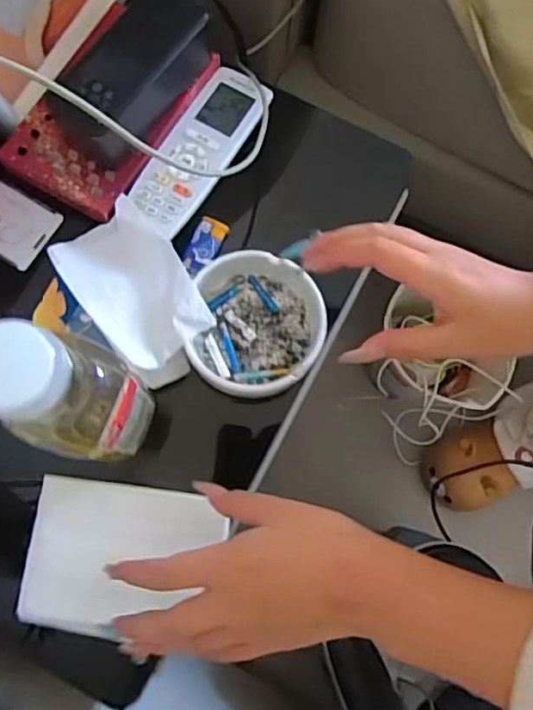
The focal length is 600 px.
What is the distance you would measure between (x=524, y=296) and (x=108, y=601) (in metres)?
0.32

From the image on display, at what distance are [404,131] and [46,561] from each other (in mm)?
597

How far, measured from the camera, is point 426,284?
1.093 feet

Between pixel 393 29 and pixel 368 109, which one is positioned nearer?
pixel 393 29

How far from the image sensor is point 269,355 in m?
0.44

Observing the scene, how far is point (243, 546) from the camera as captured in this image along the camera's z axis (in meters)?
0.32

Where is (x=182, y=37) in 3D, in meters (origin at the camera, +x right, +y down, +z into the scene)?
(-0.061, -0.233, 0.430)

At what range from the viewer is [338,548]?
29.8cm

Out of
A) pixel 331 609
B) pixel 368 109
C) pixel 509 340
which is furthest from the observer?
pixel 368 109

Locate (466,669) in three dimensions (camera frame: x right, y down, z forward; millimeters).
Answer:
(86, 136, 266)

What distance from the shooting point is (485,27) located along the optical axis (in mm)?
518

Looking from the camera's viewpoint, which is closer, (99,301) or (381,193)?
(99,301)

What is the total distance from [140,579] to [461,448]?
626mm

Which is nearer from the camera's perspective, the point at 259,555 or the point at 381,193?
the point at 259,555

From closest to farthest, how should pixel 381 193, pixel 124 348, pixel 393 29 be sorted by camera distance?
pixel 124 348
pixel 393 29
pixel 381 193

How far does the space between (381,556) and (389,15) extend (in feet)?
1.79

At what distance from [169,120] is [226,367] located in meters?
0.20

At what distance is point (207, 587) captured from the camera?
32.3 cm

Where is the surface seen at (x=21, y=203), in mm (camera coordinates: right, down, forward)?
(-196, -121, 469)

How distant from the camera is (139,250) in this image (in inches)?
17.53

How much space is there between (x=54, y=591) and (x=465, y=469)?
61.7 cm

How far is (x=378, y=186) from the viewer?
77.6 centimetres

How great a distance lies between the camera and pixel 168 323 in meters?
0.43
